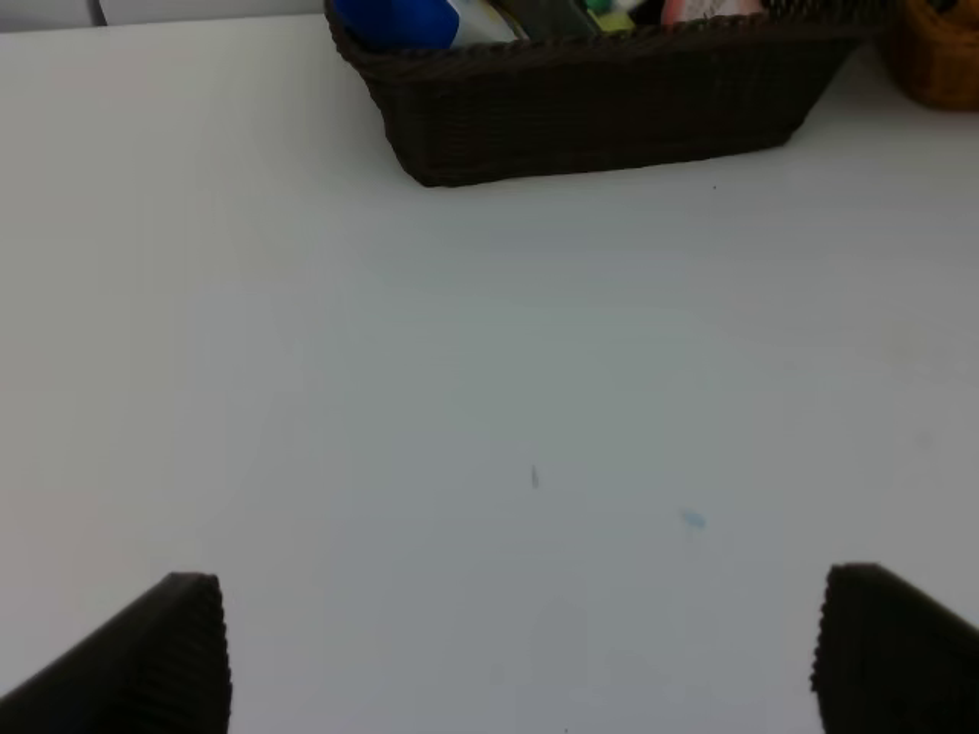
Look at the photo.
How much should the claw move across and up or down to aim at the dark basket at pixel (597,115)?
a) left 53 mm, up 6 mm
b) right 53 mm, up 6 mm
Answer:
b)
Estimate the distance between the camera and the dark basket.
a) 507 mm
b) 905 mm
Answer:
a)
